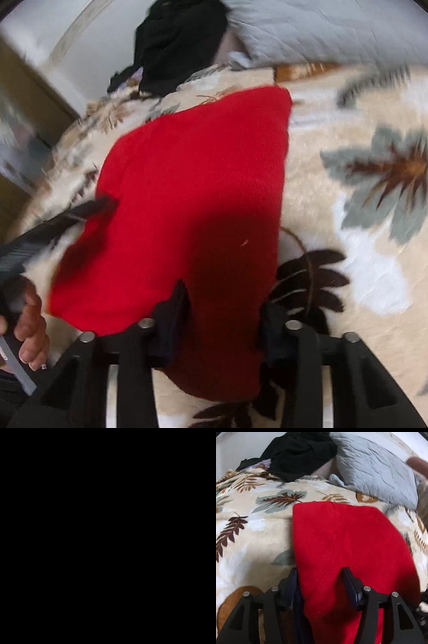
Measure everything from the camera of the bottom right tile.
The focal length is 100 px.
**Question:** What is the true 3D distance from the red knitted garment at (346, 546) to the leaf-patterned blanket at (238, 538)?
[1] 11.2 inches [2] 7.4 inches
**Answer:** [2] 7.4 inches

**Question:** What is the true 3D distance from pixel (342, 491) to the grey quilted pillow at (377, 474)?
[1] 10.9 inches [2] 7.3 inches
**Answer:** [2] 7.3 inches

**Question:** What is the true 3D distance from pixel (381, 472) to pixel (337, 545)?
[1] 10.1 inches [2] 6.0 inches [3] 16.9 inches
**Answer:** [3] 16.9 inches

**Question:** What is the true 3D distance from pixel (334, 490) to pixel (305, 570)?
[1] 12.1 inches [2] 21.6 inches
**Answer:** [1] 12.1 inches

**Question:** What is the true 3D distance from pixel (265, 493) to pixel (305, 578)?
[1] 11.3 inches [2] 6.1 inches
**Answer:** [1] 11.3 inches

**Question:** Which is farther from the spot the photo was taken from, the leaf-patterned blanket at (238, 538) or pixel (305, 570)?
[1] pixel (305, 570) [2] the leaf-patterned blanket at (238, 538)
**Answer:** [2] the leaf-patterned blanket at (238, 538)

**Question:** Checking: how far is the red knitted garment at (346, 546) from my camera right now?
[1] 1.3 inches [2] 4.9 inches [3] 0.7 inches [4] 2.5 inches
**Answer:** [2] 4.9 inches

